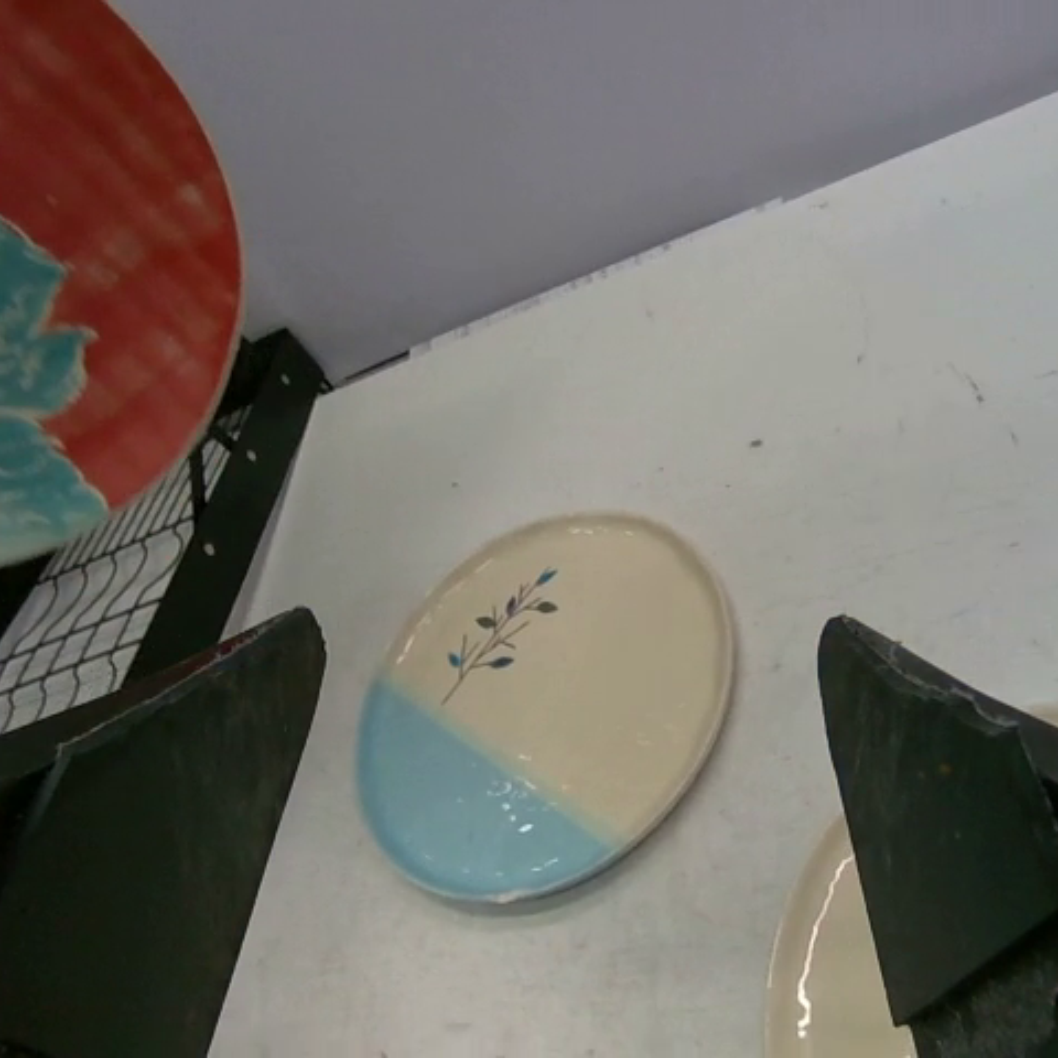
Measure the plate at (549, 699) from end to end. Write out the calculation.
True size ~ 20.3 cm
Endpoints: (393, 860), (697, 556)
Apparent size = sqrt((697 - 393)**2 + (860 - 556)**2) = 430 px
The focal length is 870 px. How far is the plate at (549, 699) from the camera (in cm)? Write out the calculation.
Distance = focal length * true size / apparent size = 870 * 20.3 / 430 = 41.1 cm
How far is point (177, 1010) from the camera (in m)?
0.102
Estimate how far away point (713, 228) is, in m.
0.618
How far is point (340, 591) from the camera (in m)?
0.558
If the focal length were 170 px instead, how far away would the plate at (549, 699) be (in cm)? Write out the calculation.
Distance = focal length * true size / apparent size = 170 * 20.3 / 430 = 8.0 cm
